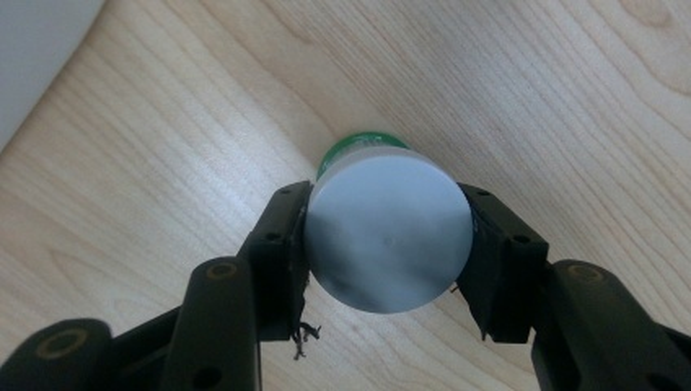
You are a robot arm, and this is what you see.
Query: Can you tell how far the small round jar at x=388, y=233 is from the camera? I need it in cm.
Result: 7.9 centimeters
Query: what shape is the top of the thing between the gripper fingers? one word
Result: Round
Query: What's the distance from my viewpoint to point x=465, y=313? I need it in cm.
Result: 15.5 centimeters
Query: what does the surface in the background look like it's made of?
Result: Light wood or wood-look laminate
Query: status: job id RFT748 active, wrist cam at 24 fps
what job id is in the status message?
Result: Job id RFT748
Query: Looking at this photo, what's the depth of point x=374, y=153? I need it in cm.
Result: 8.0 centimeters
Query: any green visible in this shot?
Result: Yes, there's a bit of green near the middle, just behind the pale top.
